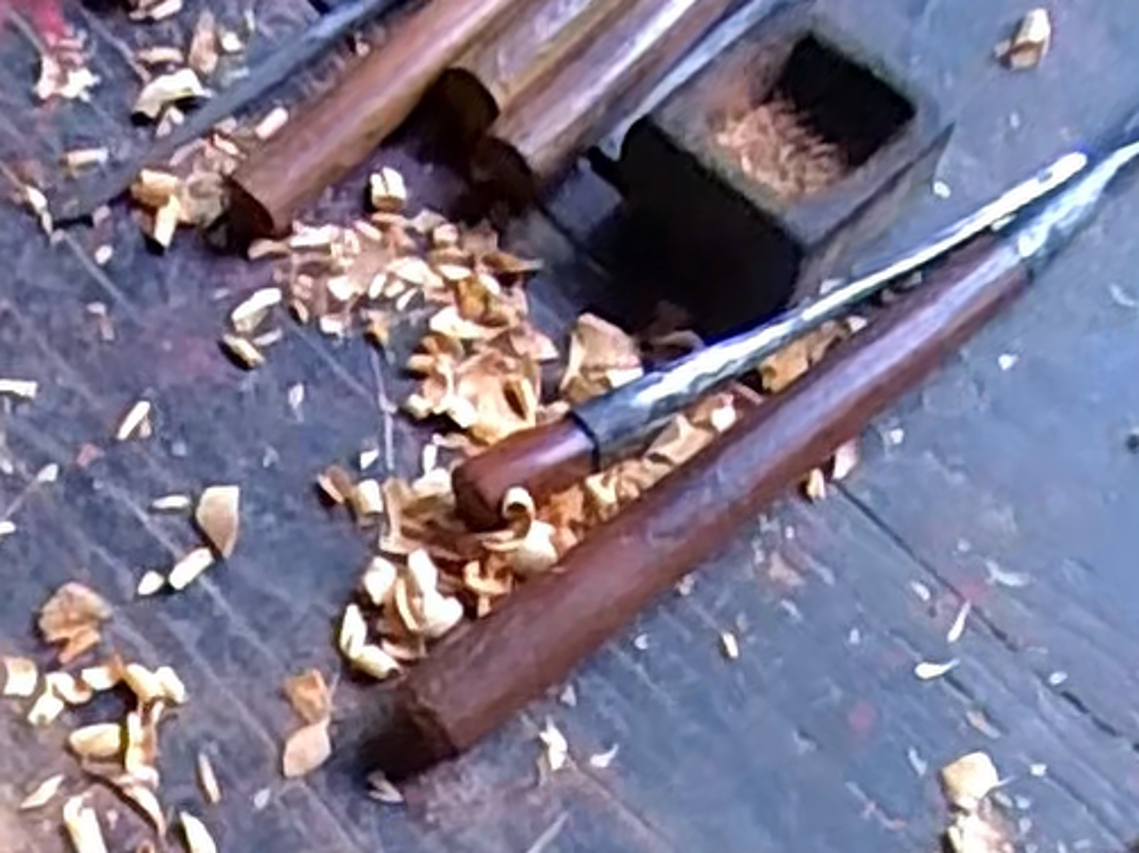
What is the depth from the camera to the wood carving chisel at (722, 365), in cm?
29.8
